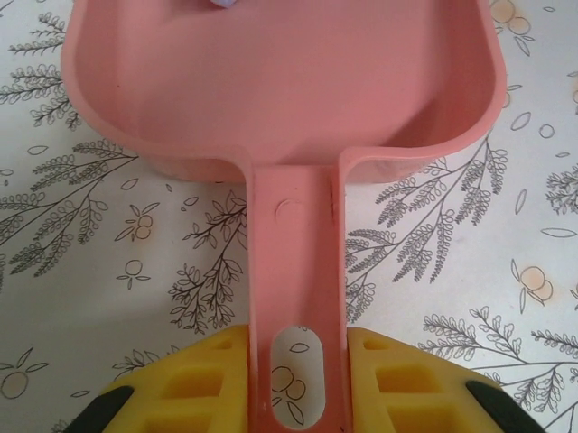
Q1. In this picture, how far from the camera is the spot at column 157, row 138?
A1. 5.2 in

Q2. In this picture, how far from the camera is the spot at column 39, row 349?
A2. 4.6 in

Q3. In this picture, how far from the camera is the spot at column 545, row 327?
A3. 5.1 in

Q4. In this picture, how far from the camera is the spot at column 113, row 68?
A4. 5.1 in

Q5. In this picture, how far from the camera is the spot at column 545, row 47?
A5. 5.9 in

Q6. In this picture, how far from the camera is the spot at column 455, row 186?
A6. 5.4 in

